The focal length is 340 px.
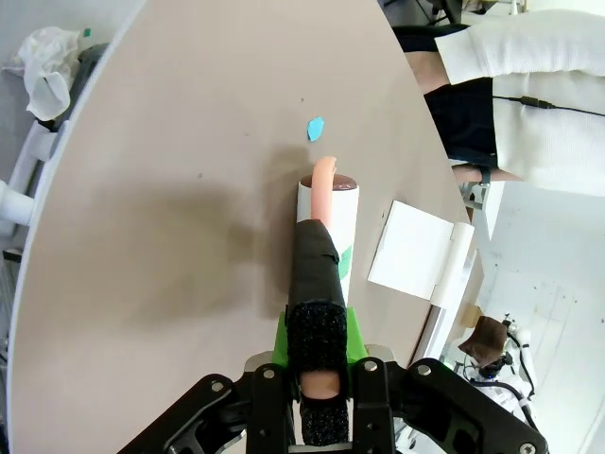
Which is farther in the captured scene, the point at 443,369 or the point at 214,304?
the point at 214,304

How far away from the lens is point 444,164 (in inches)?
21.22

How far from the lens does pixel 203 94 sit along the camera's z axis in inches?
6.39

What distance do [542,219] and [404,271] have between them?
3.897m

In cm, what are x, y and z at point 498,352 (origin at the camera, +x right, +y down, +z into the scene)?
(59.3, 33.6, 91.9)

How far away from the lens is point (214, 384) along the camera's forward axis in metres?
0.098

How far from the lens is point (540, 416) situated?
2.767 meters

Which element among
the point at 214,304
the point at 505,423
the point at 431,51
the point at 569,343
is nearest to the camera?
the point at 505,423

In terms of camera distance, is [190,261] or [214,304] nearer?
[190,261]

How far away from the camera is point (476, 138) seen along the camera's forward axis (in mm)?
597

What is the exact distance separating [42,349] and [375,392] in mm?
151

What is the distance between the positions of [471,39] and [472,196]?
1.136m

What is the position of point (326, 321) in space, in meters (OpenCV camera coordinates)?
(0.006, 0.025, 0.111)

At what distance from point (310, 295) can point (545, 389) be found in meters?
4.041

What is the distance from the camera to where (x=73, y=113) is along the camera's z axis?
11.3 cm

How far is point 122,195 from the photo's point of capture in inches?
5.67

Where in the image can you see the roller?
(331, 221)

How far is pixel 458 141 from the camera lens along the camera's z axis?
62.9cm
